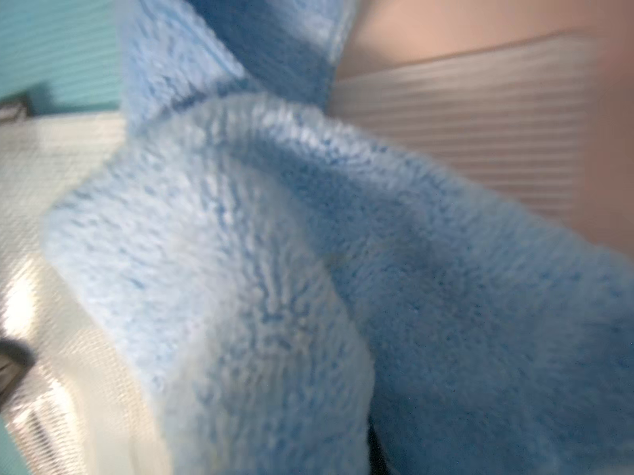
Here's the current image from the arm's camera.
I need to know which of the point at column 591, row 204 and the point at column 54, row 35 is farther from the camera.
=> point at column 54, row 35
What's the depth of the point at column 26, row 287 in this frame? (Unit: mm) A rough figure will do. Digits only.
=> 137
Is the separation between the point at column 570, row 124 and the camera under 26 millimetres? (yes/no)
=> no
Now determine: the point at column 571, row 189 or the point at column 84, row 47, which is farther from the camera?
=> point at column 84, row 47
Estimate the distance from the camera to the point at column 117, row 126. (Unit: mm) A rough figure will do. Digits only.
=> 100
